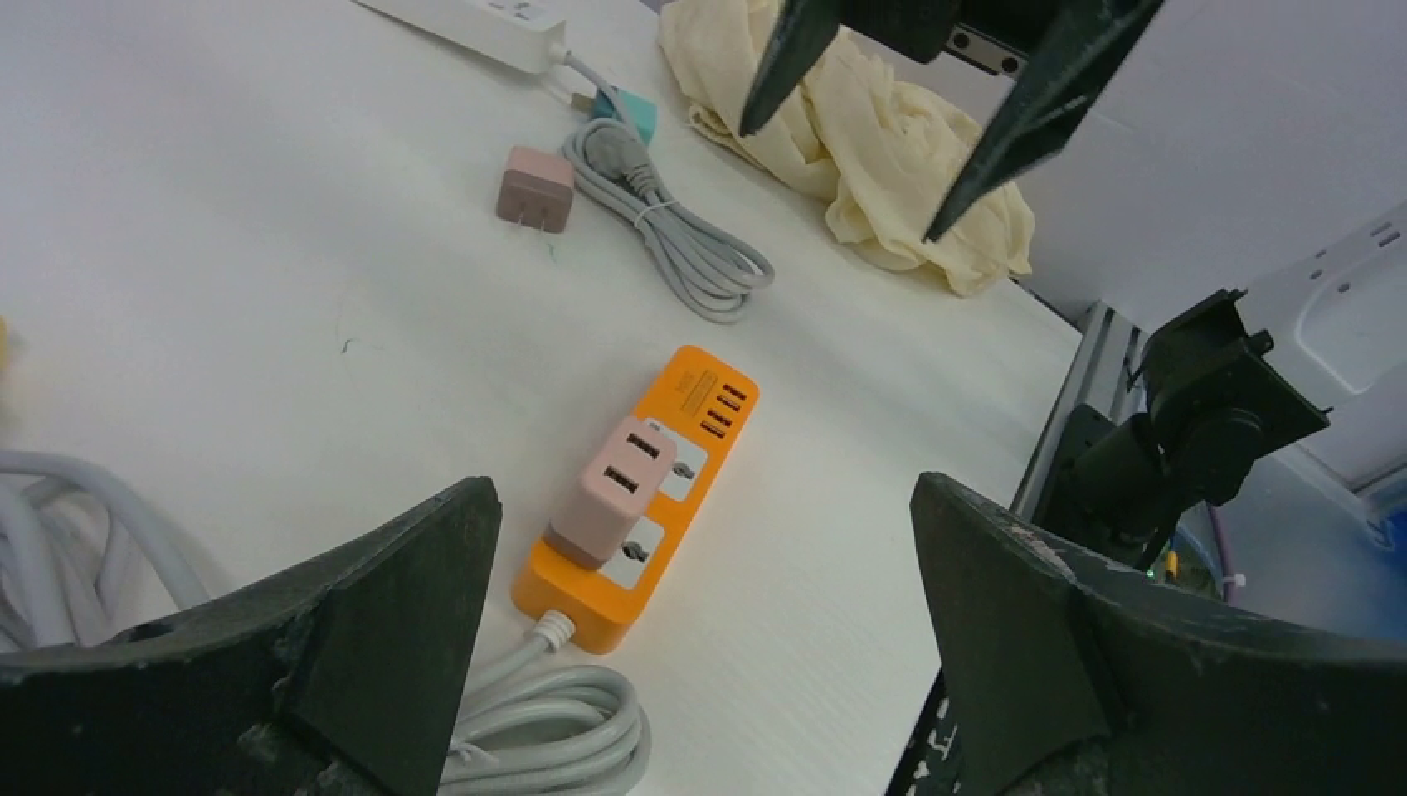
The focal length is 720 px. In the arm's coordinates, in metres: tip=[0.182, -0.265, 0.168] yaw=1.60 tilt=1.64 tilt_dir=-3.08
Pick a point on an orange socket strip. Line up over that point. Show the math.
Orange socket strip: pixel (696, 405)
Spot straight below the gripper: (558, 713)
Offset right in the picture ~ 0.043 m
Offset up in the picture ~ 0.150 m
Picture right, in the arm's axes = (cos(yaw), sin(yaw)) = (cos(1.60), sin(1.60)) = (-0.029, 1.000)
Picture up, in the arm's axes = (-sin(yaw), cos(yaw)) = (-1.000, -0.029)
Move = offset right * picture right + offset up * picture up = 0.043 * (-0.029, 1.000) + 0.150 * (-1.000, -0.029) = (-0.151, 0.039) m
Target = tip + move = (0.182, -0.265) + (-0.151, 0.039) = (0.031, -0.226) m
Length of the move = sqrt((-0.151)**2 + 0.039**2) = 0.156 m
Lined up before the move (within 0.02 m)? 0.156 >= 0.02, so no
